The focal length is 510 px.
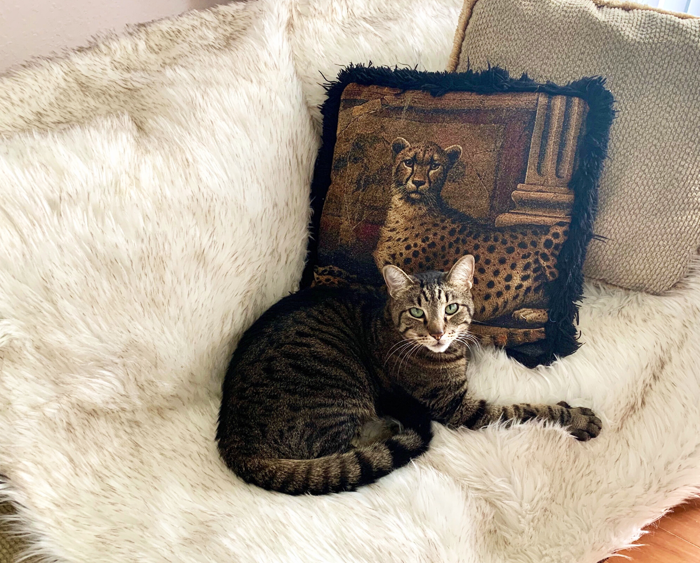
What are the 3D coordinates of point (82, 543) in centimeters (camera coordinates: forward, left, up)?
(70, 37, -36)

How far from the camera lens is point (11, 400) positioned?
749mm

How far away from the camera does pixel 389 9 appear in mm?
1154

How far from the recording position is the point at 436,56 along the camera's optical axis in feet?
3.67

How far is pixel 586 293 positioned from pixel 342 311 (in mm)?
499

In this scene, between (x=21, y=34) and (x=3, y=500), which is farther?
(x=21, y=34)

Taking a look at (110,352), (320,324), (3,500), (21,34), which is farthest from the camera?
(21,34)

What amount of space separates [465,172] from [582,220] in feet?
0.74

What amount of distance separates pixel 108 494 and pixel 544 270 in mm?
808

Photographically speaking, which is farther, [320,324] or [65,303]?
[320,324]

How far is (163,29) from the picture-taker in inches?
45.9

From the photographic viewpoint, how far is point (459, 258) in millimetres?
954

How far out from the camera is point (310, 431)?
2.90ft

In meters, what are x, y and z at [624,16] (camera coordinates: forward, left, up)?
(0.92, -0.50, 0.48)

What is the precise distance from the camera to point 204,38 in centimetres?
115

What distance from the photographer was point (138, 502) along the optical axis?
0.76 m

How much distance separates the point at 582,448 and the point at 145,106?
3.39ft

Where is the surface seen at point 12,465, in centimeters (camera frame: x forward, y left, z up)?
(71, 47, -26)

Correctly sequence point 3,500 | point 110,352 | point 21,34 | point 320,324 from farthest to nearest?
1. point 21,34
2. point 320,324
3. point 110,352
4. point 3,500

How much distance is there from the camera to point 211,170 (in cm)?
99

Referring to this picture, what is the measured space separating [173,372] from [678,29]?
1.07 meters

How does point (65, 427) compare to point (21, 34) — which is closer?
point (65, 427)

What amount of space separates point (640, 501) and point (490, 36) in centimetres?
87
